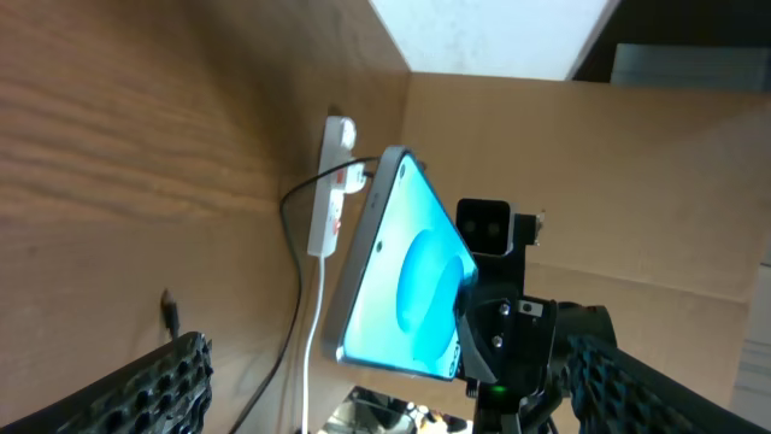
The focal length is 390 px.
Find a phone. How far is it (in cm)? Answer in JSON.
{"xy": [389, 327], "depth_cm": 12.9}
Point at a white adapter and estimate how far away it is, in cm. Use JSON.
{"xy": [346, 181], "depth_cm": 54.8}
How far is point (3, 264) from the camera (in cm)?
21.3
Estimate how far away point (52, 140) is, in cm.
22.5
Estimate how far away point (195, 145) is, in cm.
33.3
